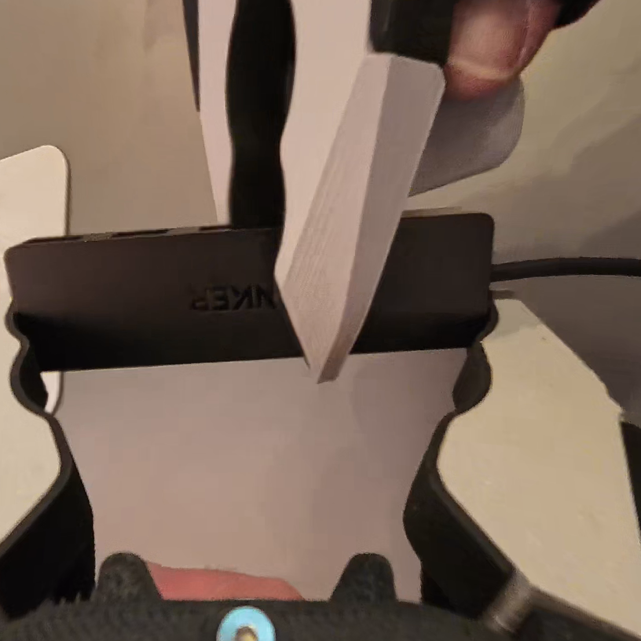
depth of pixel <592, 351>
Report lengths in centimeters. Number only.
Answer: 22.4
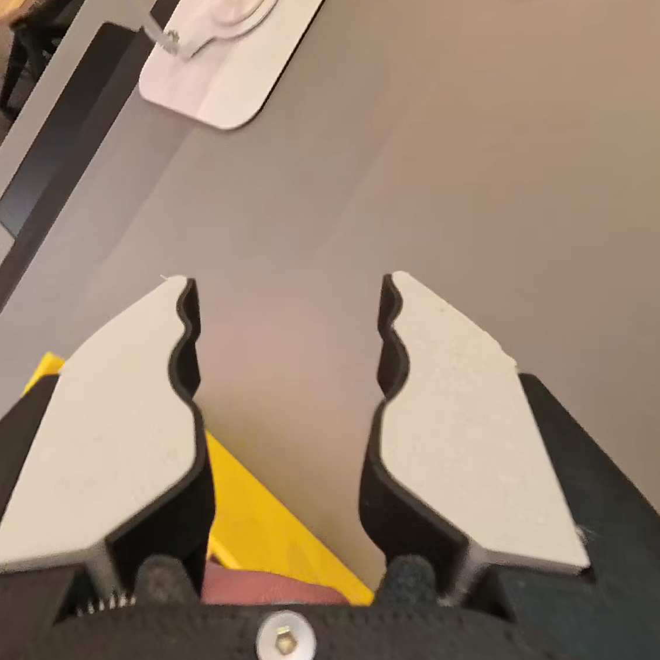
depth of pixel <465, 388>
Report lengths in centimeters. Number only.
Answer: 8.9
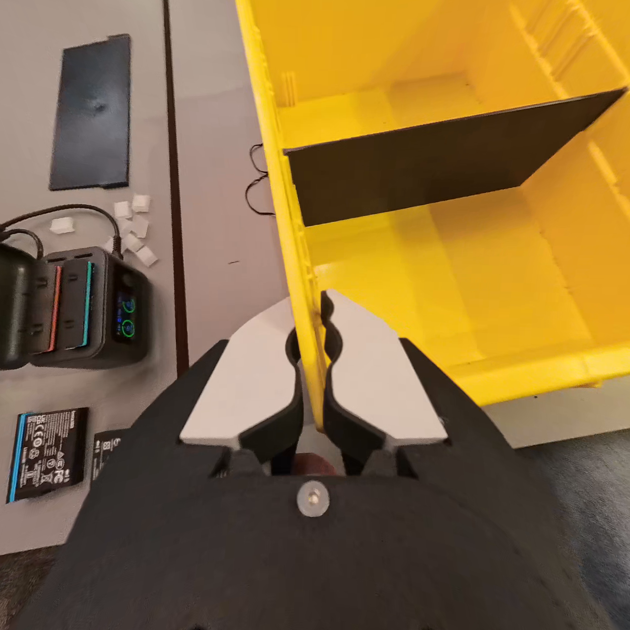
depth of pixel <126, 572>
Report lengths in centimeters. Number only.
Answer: 4.1
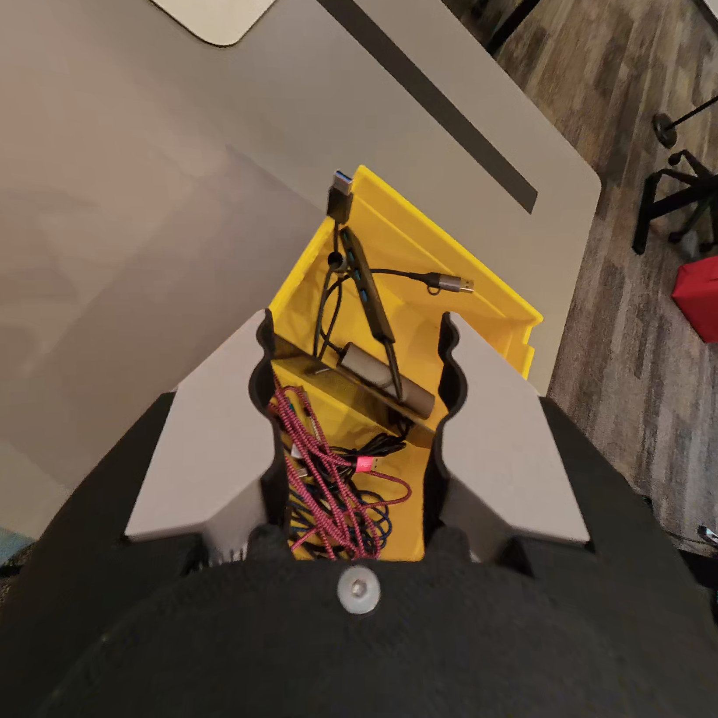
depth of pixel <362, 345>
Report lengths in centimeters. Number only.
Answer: 35.4
